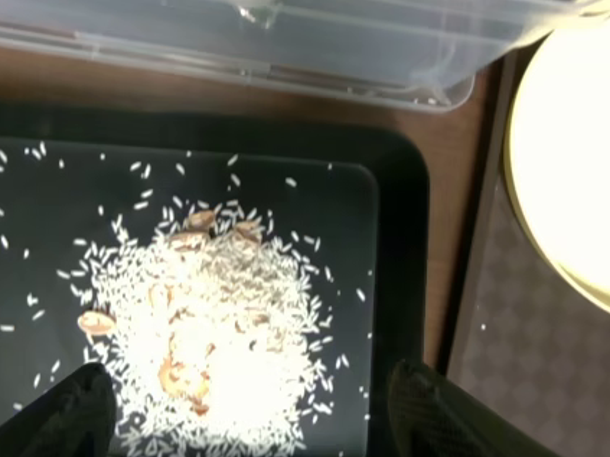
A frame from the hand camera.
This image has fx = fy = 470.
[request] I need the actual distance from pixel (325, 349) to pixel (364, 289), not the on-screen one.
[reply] 0.038 m
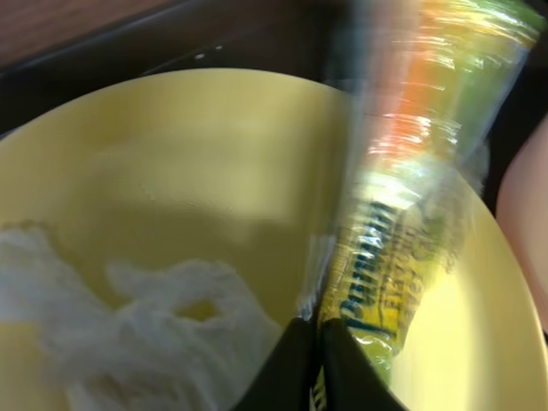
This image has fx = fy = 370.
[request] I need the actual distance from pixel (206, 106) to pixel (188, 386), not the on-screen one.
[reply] 0.090 m
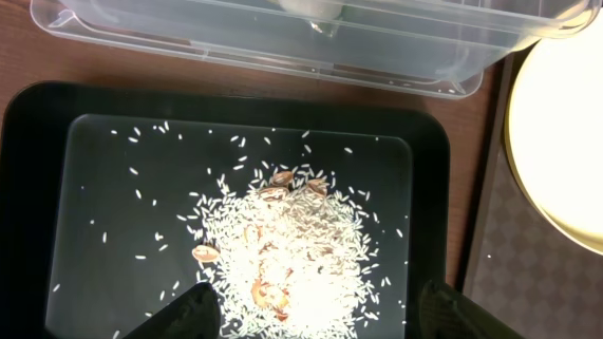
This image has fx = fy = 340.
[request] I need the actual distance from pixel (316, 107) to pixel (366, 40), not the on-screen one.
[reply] 0.052 m
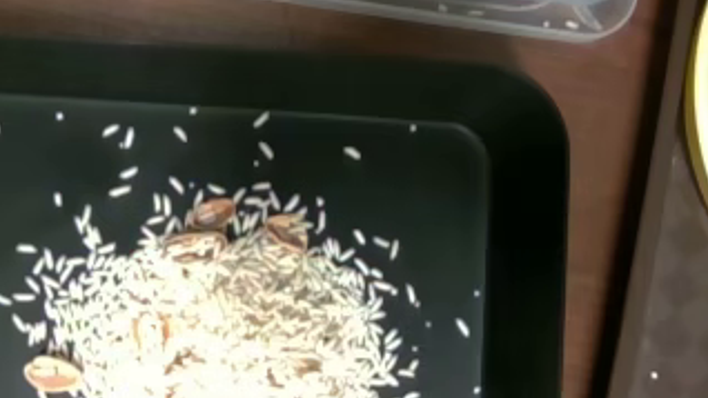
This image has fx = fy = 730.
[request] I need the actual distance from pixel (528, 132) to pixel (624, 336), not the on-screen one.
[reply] 0.082 m
